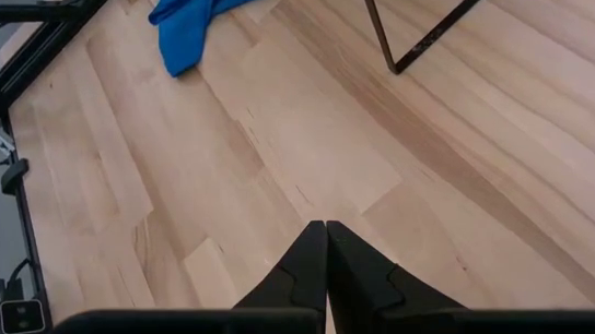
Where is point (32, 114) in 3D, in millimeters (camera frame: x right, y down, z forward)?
(-454, -91, 607)

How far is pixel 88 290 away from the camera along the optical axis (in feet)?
1.379

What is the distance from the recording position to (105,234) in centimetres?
43.8

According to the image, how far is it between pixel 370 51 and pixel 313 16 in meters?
0.089

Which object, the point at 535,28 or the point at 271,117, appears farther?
the point at 271,117

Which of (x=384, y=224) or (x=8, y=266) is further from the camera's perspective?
(x=8, y=266)

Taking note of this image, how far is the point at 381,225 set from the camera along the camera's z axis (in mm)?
300

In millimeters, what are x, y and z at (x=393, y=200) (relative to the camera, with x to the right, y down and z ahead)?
(81, 28, 303)

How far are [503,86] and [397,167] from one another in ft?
0.355

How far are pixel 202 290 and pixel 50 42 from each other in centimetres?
55.2

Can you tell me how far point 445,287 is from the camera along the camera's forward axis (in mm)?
266

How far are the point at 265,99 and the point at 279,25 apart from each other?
9.7 cm

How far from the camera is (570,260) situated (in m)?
0.240

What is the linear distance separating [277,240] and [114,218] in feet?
0.763

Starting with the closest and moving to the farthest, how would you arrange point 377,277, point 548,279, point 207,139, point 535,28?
point 377,277
point 548,279
point 535,28
point 207,139

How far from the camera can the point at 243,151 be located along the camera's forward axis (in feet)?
1.267

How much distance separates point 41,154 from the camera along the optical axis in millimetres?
556

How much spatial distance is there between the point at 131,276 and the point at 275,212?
0.624 ft

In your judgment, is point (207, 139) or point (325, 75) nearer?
point (325, 75)

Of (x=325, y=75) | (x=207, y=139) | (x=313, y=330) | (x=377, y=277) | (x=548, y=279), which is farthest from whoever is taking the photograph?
(x=207, y=139)

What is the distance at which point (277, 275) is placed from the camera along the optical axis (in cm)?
7.0

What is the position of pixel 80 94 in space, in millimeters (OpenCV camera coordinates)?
(-341, -114, 559)

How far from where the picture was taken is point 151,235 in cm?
40.4
